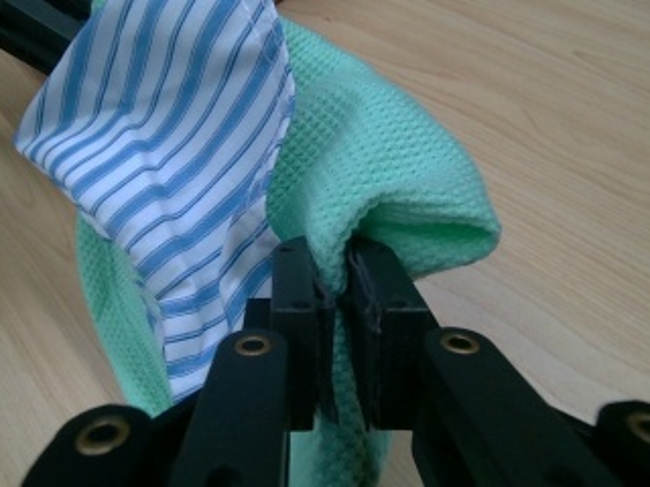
Question: Camera-to-point x=315, y=252 range?
(A) 14 centimetres
(B) 23 centimetres
(C) 9 centimetres
(D) 35 centimetres
Answer: C

Question: camera to the striped cloth at x=167, y=130 distance pls
(A) 20 centimetres
(B) 33 centimetres
(C) 7 centimetres
(D) 12 centimetres
Answer: D

Question: How far does the camera sit from point x=358, y=400?
(A) 6 centimetres
(B) 8 centimetres
Answer: B

Question: From where the camera is, is point x=547, y=392 the more distant one compared to point x=177, y=333?
(A) Yes
(B) No
Answer: A

Question: I'd like the distance from the camera to point x=35, y=337.
(A) 9 centimetres
(B) 19 centimetres
(C) 42 centimetres
Answer: B

Question: How far away from the viewer does point x=348, y=408 sit?
(A) 4 centimetres
(B) 9 centimetres
(C) 2 centimetres
Answer: B

